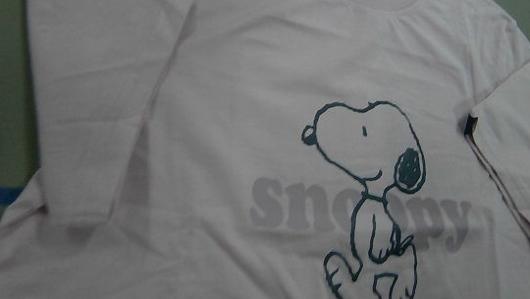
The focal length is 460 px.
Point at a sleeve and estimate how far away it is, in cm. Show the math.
Location: (104, 23)
Edge pixels: (30, 56), (170, 53)
Apparent size = sqrt((170 - 30)**2 + (56 - 53)**2) = 140 px
Physical size ~ 8.7 cm
Distance = focal length * physical size / apparent size = 460 * 8.7 / 140 = 28.6 cm
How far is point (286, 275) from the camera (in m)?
0.312
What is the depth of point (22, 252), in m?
0.248
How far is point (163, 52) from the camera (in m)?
0.320
